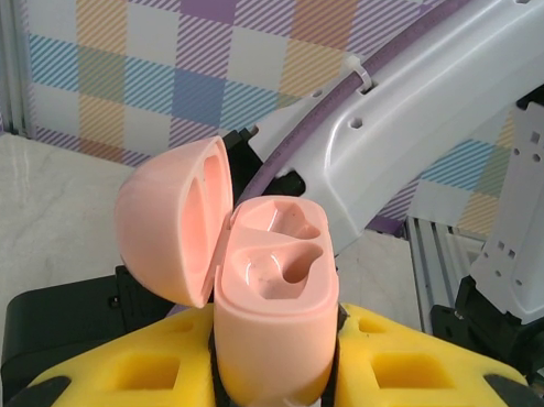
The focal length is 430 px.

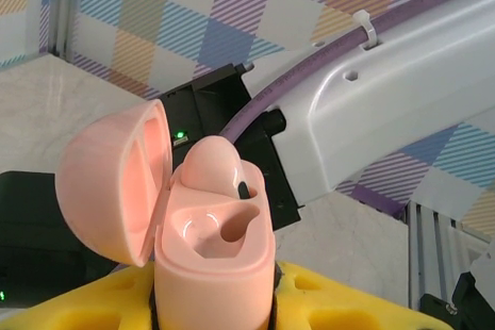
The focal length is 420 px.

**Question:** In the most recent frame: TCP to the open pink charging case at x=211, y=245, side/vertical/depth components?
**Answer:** Approximately 0.1 centimeters to the left, 1.9 centimeters up and 0.8 centimeters back.

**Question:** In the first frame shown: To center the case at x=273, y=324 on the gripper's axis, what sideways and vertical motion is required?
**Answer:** Correction is 0.1 centimeters to the left and 2.5 centimeters up.

